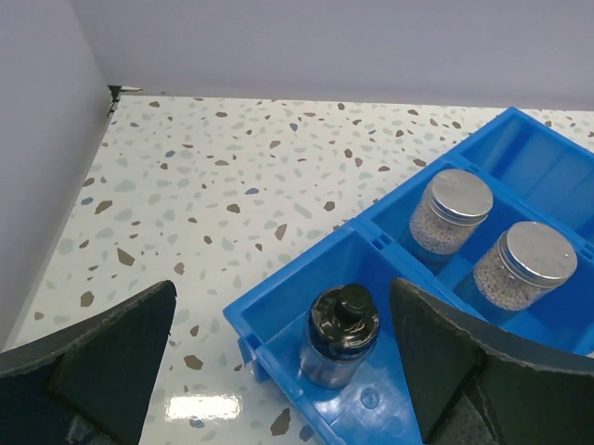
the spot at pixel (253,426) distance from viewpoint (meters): 0.338
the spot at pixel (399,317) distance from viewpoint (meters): 0.133
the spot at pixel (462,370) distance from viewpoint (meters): 0.082
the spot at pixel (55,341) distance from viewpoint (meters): 0.087
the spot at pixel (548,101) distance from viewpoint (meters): 0.691
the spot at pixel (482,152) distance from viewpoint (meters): 0.478
